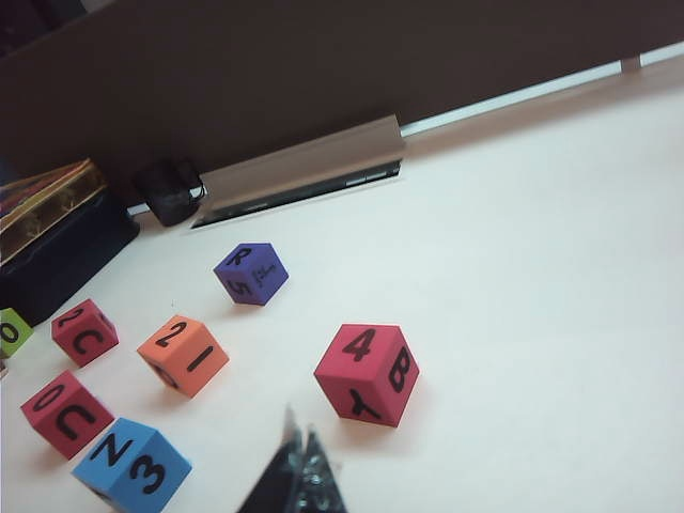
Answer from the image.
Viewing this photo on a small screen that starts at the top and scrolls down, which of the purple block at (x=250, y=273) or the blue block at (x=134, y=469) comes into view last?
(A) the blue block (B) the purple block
(A)

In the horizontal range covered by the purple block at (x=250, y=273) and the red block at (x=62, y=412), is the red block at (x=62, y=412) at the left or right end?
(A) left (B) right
(A)

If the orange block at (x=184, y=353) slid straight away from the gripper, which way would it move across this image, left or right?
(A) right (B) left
(B)

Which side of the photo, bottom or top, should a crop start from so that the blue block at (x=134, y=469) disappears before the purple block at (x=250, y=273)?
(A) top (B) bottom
(B)

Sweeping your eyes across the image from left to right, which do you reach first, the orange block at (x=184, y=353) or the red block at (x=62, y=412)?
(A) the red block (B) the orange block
(A)

